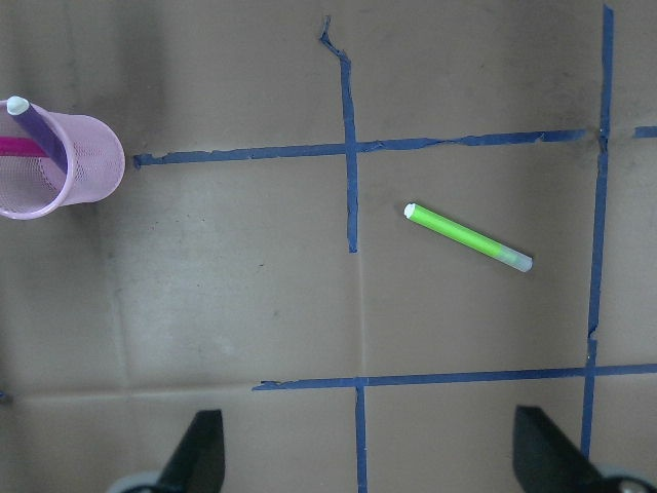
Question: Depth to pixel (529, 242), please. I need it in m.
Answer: Approx. 0.465 meters.

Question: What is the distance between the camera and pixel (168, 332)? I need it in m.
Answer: Approx. 0.487 meters.

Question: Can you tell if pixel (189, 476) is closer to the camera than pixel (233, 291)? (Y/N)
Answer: Y.

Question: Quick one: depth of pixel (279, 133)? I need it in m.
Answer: Approx. 0.448 meters.

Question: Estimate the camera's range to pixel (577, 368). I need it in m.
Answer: Approx. 0.490 meters.

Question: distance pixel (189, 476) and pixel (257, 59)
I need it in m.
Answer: Approx. 0.396 meters.

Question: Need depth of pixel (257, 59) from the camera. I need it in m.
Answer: Approx. 0.436 meters.

